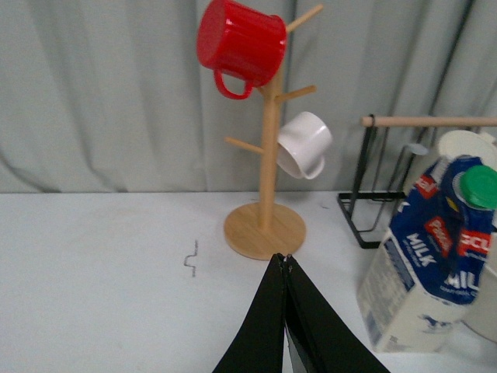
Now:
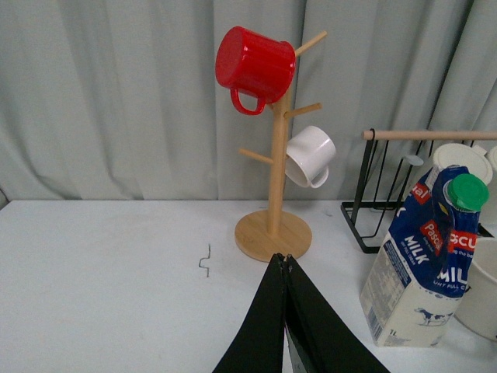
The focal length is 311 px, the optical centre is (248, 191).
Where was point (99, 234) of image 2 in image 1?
[78, 230]
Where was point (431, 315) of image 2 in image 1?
[436, 322]
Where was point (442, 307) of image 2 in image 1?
[449, 314]
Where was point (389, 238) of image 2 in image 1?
[390, 236]
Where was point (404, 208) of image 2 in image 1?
[407, 203]
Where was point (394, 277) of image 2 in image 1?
[395, 279]
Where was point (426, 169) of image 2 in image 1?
[431, 158]
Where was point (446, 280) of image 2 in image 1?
[455, 285]
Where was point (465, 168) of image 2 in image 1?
[478, 159]
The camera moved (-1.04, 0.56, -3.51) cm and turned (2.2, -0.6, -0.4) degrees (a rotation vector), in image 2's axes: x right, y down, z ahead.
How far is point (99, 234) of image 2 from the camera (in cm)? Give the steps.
Match in image 1: (78, 230)
Lens distortion: small
With the camera's turn undone = (78, 230) rotated by (-2.2, 0.6, 0.4) degrees = (81, 241)
Shift in x = 81 - 99 = -18 px
Pixels from centre = 81 - 248 = -167 px
Depth = (focal length × move right - pixels from centre × move ahead) / shift = (311 × (-1.04) - (-167) × (-3.51)) / (-18) = (-323.44 - 586.17) / (-18) = -909.61 / (-18) = 50.5 cm
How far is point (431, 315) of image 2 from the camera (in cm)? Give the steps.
Match in image 1: (436, 322)
Lens distortion: small
With the camera's turn undone = (436, 322) rotated by (-2.2, 0.6, 0.4) degrees = (443, 339)
Shift in y = 339 - 315 = 24 px
Pixels from centre = 339 - 191 = 148 px
Depth = (focal length × move down - pixels from centre × move ahead) / shift = (311 × 0.56 - 148 × (-3.51)) / 24 = (174.16 - (-519.48)) / 24 = 693.64 / 24 = 28.9 cm
